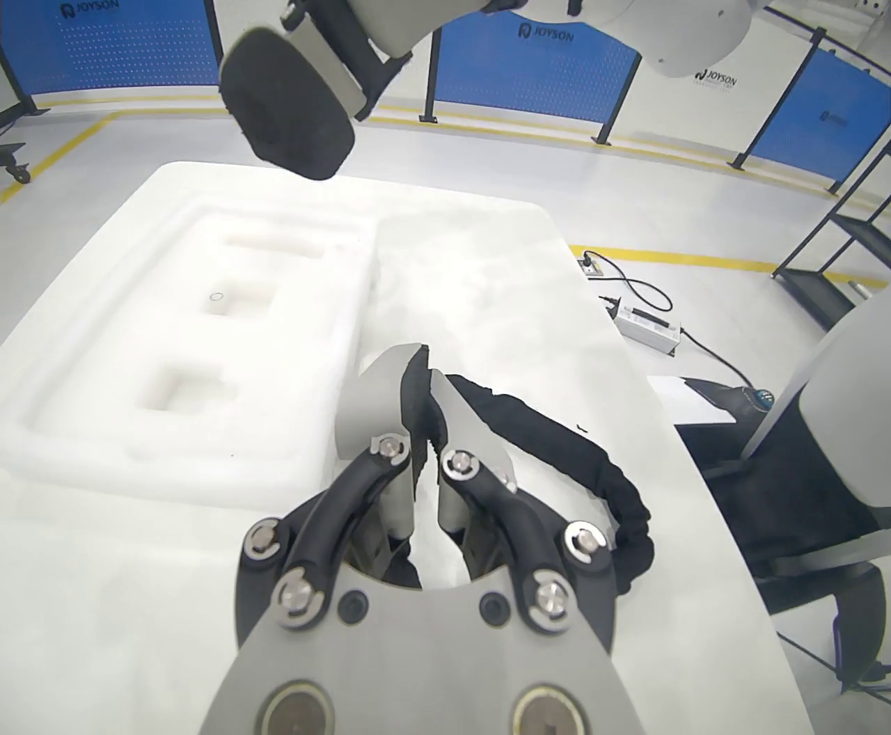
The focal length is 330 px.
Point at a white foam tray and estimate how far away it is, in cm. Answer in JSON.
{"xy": [196, 378], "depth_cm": 22.8}
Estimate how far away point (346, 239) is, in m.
0.344
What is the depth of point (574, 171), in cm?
224.0
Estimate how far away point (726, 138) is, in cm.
269.3
